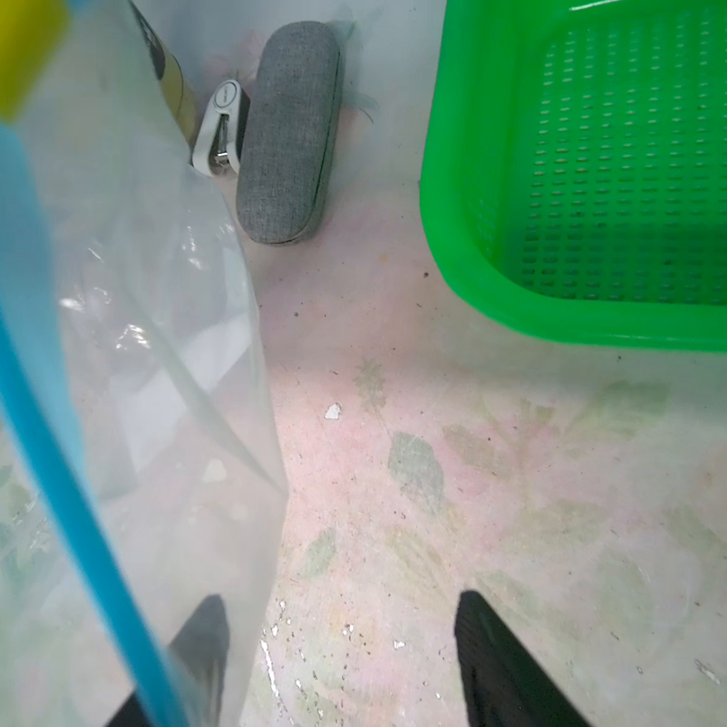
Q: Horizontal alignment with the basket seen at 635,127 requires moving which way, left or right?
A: Right.
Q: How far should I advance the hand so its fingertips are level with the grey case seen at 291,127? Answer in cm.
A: Around 26.8 cm.
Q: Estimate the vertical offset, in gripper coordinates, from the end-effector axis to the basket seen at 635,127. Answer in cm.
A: Up 10.4 cm.
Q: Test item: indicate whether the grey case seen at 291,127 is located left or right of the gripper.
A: Left.
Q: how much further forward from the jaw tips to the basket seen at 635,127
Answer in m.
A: Around 0.219 m.
